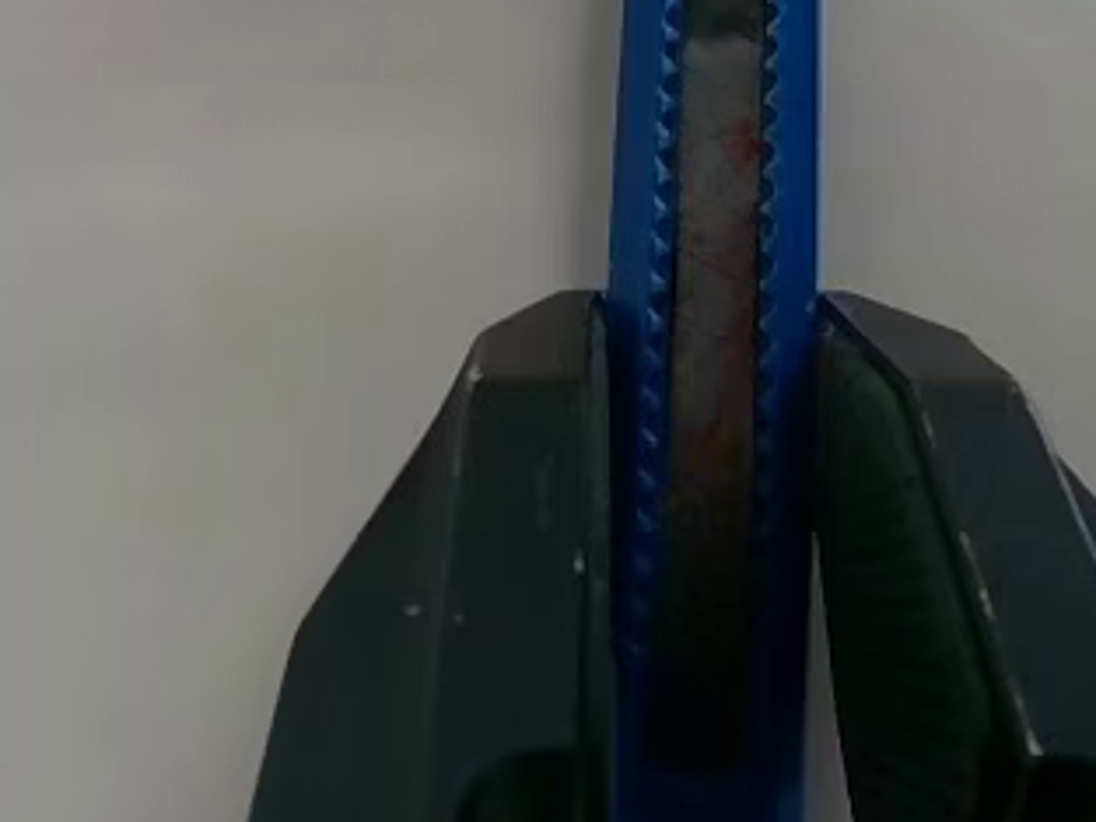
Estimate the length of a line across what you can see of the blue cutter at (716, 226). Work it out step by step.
Real size ≈ 1.5 cm
Endpoints: (609, 224), (815, 229)
Size in the image = √((815 − 609)² + (229 − 224)²) = 206 px
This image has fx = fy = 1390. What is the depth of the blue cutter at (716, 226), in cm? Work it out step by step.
Depth = focal length × real size ÷ size in the image = 1390 × 1.5 ÷ 206 = 10.1 cm
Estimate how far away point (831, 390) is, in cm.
8.5
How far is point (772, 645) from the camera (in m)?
0.088
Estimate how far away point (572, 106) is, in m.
0.111
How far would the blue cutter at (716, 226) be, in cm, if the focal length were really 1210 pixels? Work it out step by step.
Depth = focal length × real size ÷ size in the image = 1210 × 1.5 ÷ 206 = 8.8 cm
